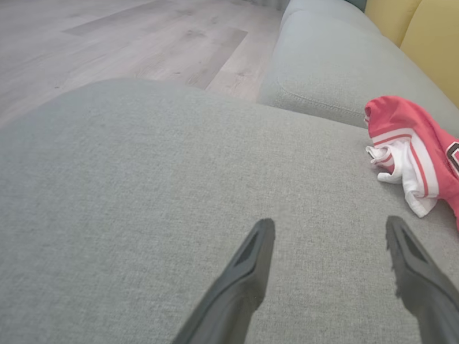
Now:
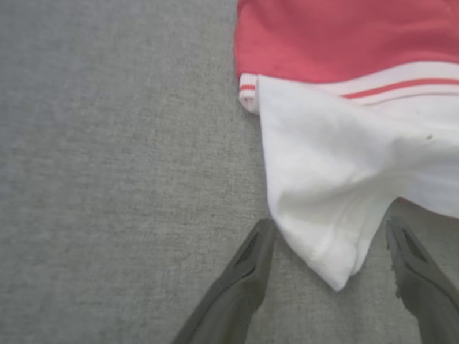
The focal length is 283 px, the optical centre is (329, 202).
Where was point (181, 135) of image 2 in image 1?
[316, 263]
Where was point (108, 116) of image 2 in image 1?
[283, 254]
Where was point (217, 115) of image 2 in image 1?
[331, 250]
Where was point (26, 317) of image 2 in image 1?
out of view
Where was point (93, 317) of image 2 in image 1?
out of view
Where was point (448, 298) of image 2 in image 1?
on the gripper
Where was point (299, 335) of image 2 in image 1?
out of view
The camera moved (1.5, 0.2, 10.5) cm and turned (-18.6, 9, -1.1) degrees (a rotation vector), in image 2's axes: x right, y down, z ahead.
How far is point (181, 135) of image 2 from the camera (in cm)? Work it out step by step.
Same point in image 1: (316, 263)
Lens distortion: small
Without the rotation = (316, 263) rotated by (18.6, -9, 1.1) degrees = (271, 169)
Disparity in x = 271 - 181 = 90 px
Pixels from centre = 271 - 329 = -58 px
Depth = (focal length * move right - pixels from centre * move ahead) / disparity = (283 * 1.5 - (-58) * 10.5) / 90 = (424.5 - (-609)) / 90 = 1033.5 / 90 = 11.5 cm
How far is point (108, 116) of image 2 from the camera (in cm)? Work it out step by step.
Same point in image 1: (283, 254)
Lens distortion: too large to triangulate
Depth by eye ≈ 10.5 cm
